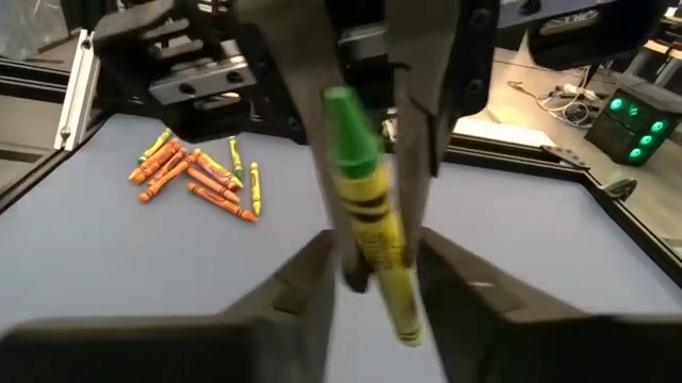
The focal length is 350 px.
How deep is the orange crayon located at (155,187) relative to the fingertips, in the gripper's pointing direction? Answer in centimeters. Reply in plain English. Close to 24.2 cm.
How deep is the yellow crayon located at (254,165) relative to the fingertips, in the gripper's pointing direction? Answer in centimeters. Reply in plain English. Close to 32.0 cm.
The gripper needs to line up with the yellow crayon located at (254,165); what side-to-side move does that take? Answer in centimeters. Reply in plain English. Best guess: 11.7 cm left.
Left/right offset of the orange crayon located at (155,187) with respect to the end effector? Answer in centimeters. Reply in plain English. Estimate: 20.4 cm left.
